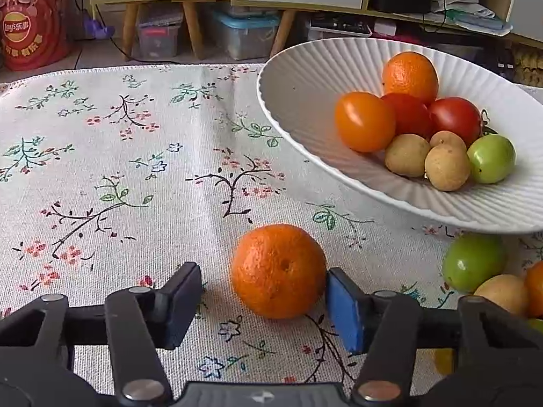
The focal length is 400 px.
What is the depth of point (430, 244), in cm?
18.6
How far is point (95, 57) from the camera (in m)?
1.065
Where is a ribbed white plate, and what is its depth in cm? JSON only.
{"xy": [299, 86], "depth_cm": 23.8}
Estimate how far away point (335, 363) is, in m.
0.137
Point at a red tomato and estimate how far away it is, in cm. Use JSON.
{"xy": [455, 115], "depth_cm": 22.0}
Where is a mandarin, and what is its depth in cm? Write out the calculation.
Location: (279, 263)
Endpoints: (278, 224), (278, 318)
Size in the image = 318 − 224 = 94 px
True size ≈ 3.5 cm
Distance from the camera = focal length × true size ÷ size in the image = 400 × 3.5 ÷ 94 = 14.9 cm
